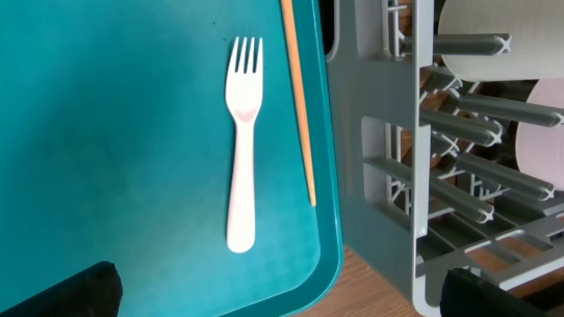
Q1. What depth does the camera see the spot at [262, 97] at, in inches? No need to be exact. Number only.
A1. 9

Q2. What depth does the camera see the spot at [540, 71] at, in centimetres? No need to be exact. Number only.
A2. 19

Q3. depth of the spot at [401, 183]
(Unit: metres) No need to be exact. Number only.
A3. 0.21

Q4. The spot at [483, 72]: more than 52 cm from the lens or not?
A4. no

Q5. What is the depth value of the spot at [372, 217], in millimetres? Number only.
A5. 235

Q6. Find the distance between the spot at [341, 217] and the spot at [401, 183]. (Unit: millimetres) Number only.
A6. 81

